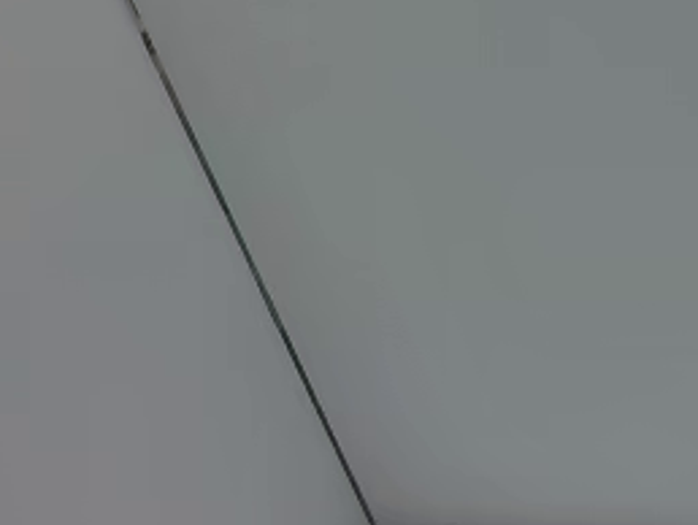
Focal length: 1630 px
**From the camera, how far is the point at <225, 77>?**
0.940m

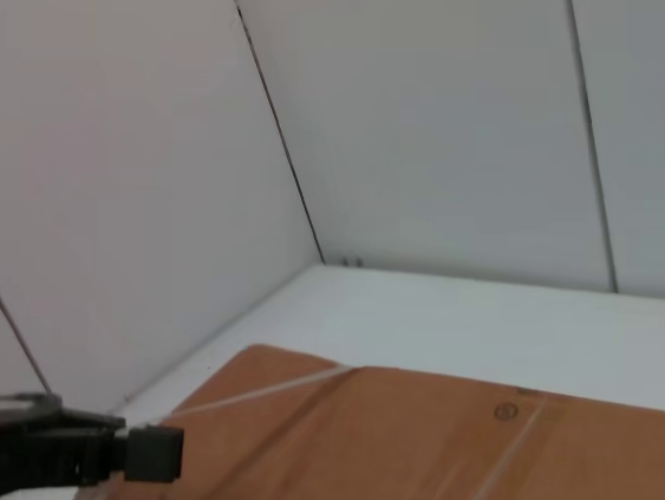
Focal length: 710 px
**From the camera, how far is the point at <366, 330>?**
0.791m

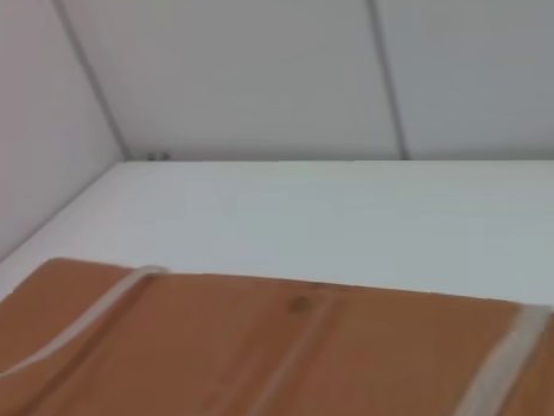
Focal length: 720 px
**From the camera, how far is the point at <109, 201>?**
0.883m

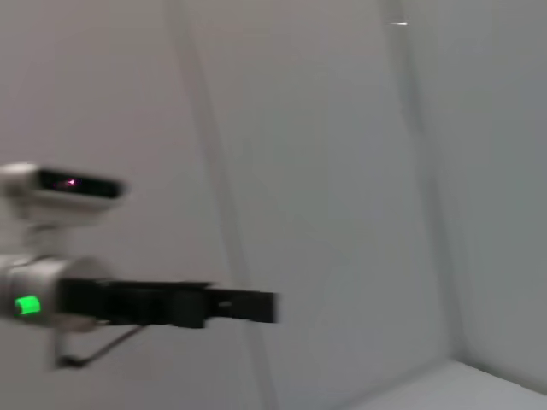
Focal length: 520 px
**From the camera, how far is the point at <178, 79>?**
0.676m

